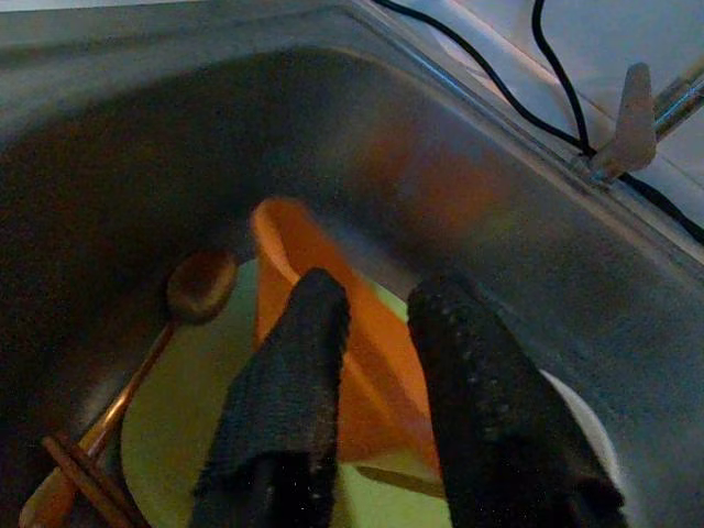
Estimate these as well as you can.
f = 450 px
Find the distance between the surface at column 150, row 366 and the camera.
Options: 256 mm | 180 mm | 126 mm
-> 256 mm
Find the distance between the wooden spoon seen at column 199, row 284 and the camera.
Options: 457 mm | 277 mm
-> 277 mm
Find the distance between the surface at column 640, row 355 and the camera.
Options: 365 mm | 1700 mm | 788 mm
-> 365 mm
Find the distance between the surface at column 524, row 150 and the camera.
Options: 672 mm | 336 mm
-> 336 mm
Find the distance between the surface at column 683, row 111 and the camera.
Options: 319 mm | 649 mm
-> 319 mm
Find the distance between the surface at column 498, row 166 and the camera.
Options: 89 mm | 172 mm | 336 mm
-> 336 mm
